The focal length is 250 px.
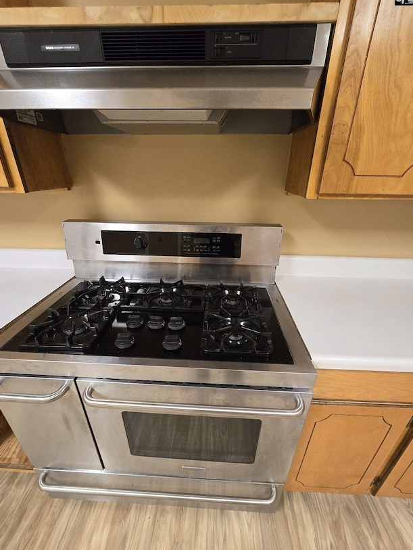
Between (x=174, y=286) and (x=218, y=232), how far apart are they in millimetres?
302

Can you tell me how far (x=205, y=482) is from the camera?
933 mm

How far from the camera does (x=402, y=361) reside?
2.46ft

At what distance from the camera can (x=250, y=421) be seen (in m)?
0.82

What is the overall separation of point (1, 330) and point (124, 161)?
818 millimetres

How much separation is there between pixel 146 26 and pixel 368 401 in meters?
1.30

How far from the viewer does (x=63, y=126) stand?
1.06 meters

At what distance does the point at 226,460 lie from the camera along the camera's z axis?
2.90 ft

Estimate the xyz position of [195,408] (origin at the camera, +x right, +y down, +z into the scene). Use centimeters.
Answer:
(-3, 39, 73)

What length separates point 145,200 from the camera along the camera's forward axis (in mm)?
1200

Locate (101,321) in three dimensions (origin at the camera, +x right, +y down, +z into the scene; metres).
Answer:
(-0.36, 0.16, 0.85)

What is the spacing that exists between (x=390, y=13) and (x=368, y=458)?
4.62 ft

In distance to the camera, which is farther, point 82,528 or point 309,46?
point 82,528

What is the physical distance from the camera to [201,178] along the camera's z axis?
1.15 meters

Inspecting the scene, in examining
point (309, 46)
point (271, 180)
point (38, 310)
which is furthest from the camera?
point (271, 180)

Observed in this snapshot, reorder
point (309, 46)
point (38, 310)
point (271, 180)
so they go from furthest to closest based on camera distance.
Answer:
1. point (271, 180)
2. point (38, 310)
3. point (309, 46)

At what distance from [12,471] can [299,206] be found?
1.87 meters

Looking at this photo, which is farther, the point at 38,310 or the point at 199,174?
the point at 199,174

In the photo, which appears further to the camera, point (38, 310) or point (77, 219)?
point (77, 219)

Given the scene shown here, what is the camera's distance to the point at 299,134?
3.19ft

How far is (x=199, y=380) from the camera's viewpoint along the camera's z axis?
0.71 meters

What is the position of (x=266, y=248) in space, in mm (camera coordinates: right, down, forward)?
(262, -112, 1109)

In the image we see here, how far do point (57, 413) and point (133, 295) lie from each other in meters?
0.47
